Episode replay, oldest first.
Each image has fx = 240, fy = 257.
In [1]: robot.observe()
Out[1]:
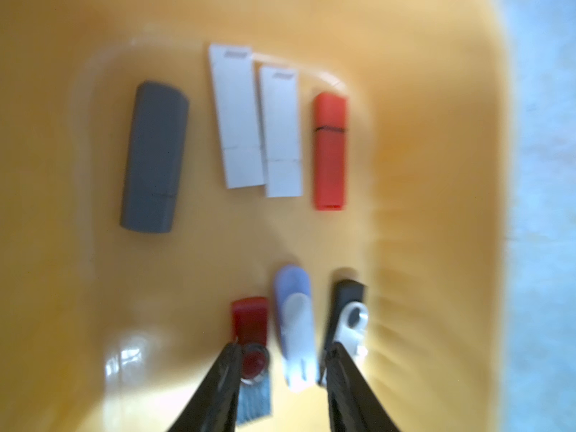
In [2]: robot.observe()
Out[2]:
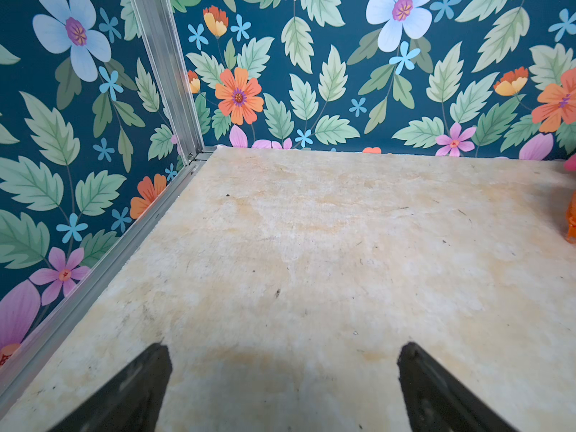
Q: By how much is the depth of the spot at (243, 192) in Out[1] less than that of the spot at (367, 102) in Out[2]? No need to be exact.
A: 28 cm.
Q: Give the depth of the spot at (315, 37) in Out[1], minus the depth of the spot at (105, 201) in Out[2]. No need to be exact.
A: -21 cm.
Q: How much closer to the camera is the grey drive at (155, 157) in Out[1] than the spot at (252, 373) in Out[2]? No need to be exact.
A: 8 cm.
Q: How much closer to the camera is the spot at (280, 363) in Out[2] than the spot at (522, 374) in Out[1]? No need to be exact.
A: 4 cm.
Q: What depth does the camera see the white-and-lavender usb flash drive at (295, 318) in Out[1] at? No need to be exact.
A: 11 cm.
